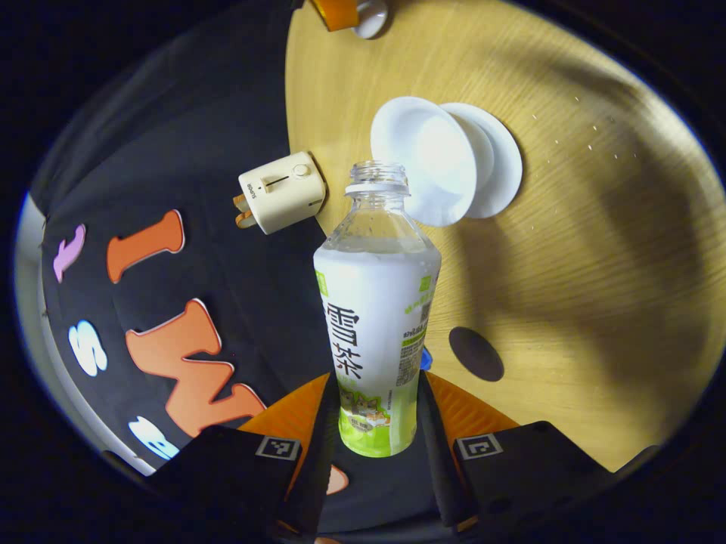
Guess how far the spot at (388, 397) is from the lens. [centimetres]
about 11.1 centimetres

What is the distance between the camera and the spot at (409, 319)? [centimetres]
about 9.8 centimetres

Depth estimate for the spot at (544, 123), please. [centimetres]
about 8.4 centimetres

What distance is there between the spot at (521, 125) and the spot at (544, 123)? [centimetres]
about 1.7 centimetres

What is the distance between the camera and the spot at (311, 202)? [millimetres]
about 462 millimetres

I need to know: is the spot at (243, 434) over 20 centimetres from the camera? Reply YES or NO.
NO

